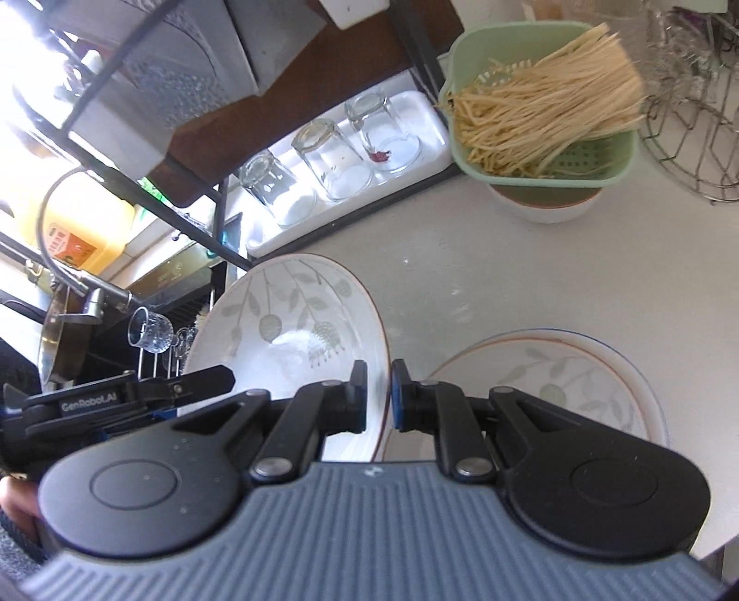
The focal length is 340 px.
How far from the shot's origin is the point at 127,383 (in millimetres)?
137

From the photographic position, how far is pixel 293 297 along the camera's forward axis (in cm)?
18.9

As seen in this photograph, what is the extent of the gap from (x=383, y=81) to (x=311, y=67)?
0.08m

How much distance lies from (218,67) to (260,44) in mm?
38

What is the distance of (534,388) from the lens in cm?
21.0

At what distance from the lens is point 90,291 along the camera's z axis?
476mm

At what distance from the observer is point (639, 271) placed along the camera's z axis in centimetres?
22.4

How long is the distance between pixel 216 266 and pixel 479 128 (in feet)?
1.30

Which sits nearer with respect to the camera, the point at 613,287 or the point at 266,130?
the point at 613,287

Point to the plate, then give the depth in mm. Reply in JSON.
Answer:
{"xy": [287, 324], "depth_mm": 191}

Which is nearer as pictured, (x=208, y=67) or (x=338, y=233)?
(x=208, y=67)

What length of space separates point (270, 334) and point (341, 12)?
0.747 feet

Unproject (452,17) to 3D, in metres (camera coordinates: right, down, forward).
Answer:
(0.077, -0.262, 0.256)

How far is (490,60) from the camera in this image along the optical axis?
0.717 ft

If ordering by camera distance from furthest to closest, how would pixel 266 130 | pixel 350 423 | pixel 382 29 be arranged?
pixel 266 130 → pixel 382 29 → pixel 350 423

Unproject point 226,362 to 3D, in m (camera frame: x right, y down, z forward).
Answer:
(-0.093, 0.050, 0.195)

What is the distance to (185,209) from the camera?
0.43 metres

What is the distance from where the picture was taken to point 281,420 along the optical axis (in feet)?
0.24
